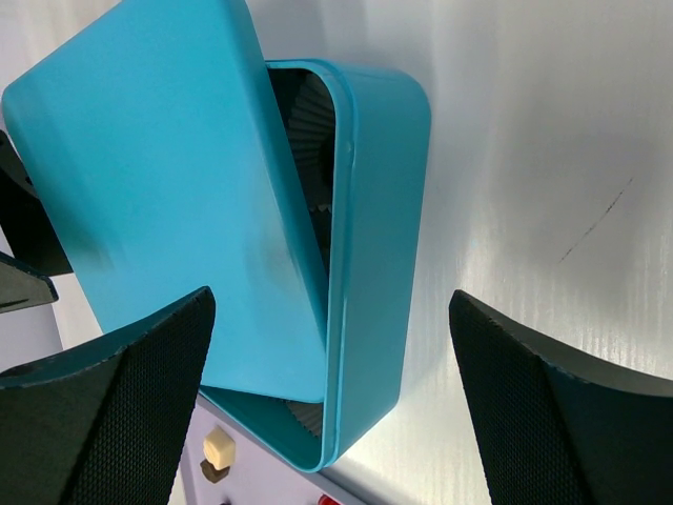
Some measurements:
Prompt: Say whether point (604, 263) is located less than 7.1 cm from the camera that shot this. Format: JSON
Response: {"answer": false}

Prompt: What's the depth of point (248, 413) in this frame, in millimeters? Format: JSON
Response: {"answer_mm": 215}

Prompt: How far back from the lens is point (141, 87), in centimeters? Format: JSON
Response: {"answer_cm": 16.7}

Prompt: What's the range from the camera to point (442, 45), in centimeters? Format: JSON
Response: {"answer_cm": 16.5}

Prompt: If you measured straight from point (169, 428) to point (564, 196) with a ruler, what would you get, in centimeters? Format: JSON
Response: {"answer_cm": 14.9}

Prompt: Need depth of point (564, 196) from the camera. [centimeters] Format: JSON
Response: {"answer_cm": 14.8}

